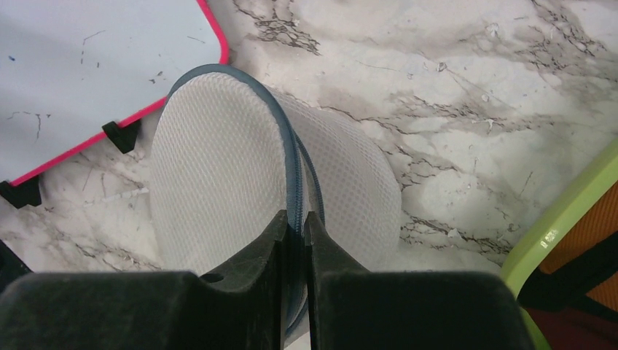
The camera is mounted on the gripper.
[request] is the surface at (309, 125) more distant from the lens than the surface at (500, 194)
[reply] no
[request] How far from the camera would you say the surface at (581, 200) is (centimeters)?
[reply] 16.0 cm
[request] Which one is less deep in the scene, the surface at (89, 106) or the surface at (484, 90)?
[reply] the surface at (484, 90)
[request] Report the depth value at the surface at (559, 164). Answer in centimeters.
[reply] 23.1 cm
